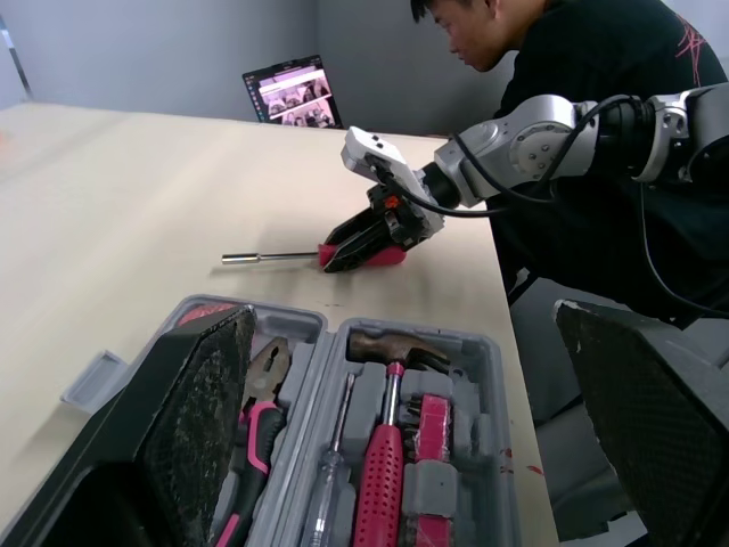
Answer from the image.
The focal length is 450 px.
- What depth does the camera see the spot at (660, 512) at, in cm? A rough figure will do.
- 7 cm
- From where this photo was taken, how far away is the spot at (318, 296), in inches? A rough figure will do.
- 15 in
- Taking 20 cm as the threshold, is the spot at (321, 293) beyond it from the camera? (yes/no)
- yes
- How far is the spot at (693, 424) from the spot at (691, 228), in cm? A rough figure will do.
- 87 cm
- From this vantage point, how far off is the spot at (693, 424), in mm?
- 61 mm
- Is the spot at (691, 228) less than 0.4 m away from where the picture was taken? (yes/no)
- no
